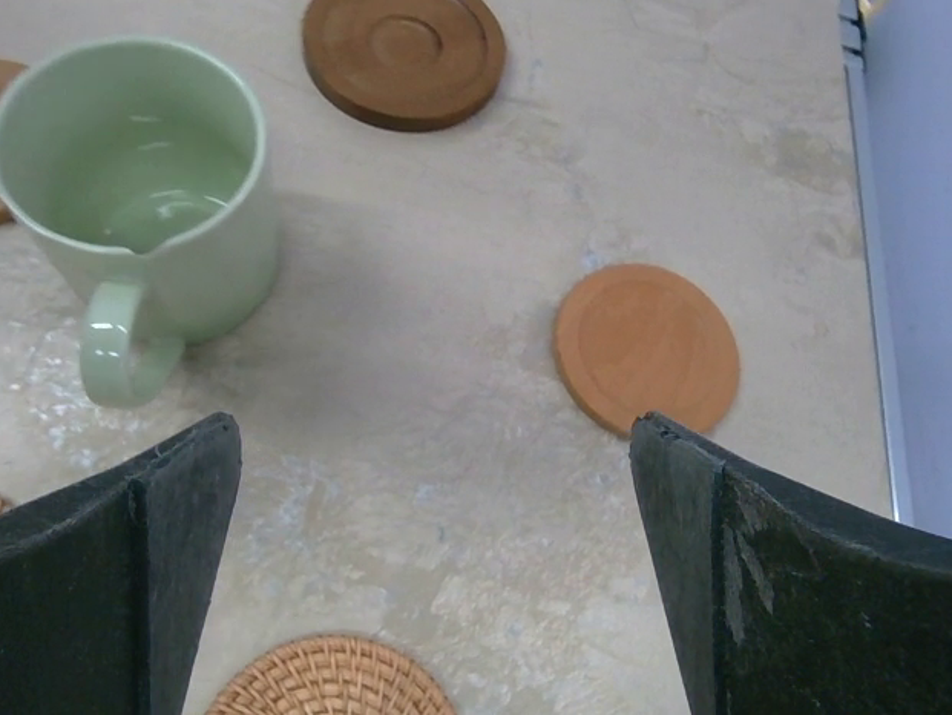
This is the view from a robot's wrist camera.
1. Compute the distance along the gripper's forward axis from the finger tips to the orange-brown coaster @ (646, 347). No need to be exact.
roughly 12cm
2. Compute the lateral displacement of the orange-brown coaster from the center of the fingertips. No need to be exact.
10cm right
